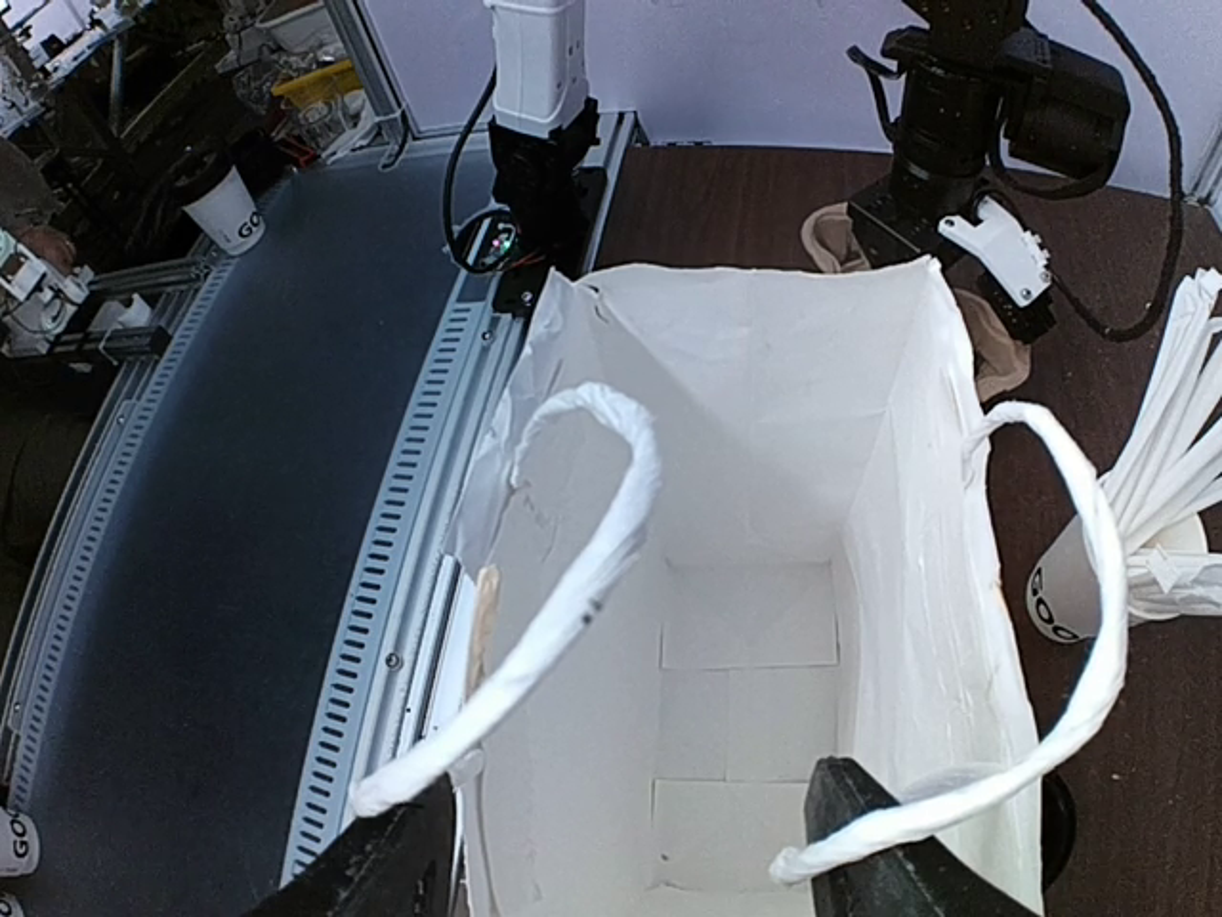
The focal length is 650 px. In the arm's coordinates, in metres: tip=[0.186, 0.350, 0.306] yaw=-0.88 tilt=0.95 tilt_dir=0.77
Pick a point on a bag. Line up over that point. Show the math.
Bag: at (804, 612)
Going straight down, the gripper lands at: (689, 799)
Offset right in the picture ≈ 0.078 m
Offset up in the picture ≈ 0.111 m
Picture right, in the arm's axes = (cos(yaw), sin(yaw)) = (cos(-0.88), sin(-0.88)) = (0.637, -0.771)
Picture up, in the arm's axes = (-sin(yaw), cos(yaw)) = (0.771, 0.637)
Move = offset right · picture right + offset up · picture up = 0.078 · (0.637, -0.771) + 0.111 · (0.771, 0.637) = (0.135, 0.011) m
New position = tip + move = (0.186, 0.350) + (0.135, 0.011) = (0.321, 0.361) m
Distance to move = √(0.135² + 0.011²) = 0.135 m
Lined up before the move (within 0.02 m)? 0.135 ≥ 0.02, so no
